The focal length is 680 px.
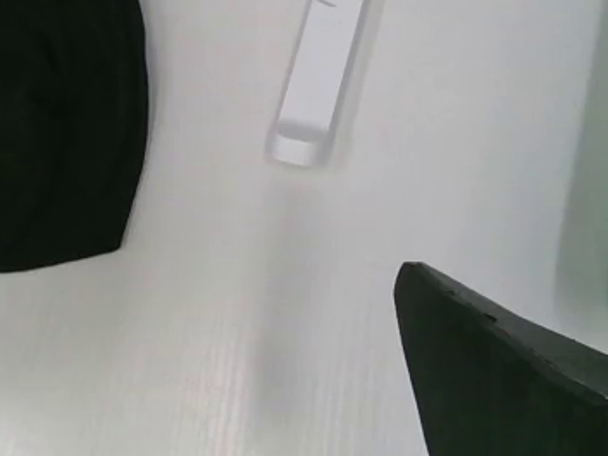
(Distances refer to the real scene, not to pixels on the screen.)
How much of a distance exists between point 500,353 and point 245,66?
0.326 metres

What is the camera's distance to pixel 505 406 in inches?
4.12

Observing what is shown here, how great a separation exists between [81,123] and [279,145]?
0.381ft

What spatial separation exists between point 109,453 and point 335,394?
12.6 cm

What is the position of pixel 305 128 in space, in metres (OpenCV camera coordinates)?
(0.000, -0.055, 0.372)

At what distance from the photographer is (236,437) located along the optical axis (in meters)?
0.361

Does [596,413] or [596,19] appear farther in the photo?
[596,19]

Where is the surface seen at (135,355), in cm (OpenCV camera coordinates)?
(-9.4, 7.1, 37.2)

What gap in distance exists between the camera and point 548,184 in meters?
0.381

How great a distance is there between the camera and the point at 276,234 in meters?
0.382

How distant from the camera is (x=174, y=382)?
368 mm

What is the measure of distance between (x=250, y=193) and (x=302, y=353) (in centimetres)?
9.3

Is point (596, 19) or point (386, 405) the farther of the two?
point (596, 19)

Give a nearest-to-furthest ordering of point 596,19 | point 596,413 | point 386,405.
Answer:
1. point 596,413
2. point 386,405
3. point 596,19

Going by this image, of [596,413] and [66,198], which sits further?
[66,198]

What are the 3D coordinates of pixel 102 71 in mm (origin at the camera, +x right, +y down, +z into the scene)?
(-118, -92, 379)

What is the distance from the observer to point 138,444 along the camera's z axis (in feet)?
1.187

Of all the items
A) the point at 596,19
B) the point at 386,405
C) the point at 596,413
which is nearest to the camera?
the point at 596,413

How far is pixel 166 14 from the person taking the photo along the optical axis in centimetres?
41.3

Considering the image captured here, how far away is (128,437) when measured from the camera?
1.191 feet

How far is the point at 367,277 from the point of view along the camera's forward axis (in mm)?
375

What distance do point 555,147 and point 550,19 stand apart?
0.077 meters

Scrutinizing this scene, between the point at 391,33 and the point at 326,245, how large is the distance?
0.436 feet
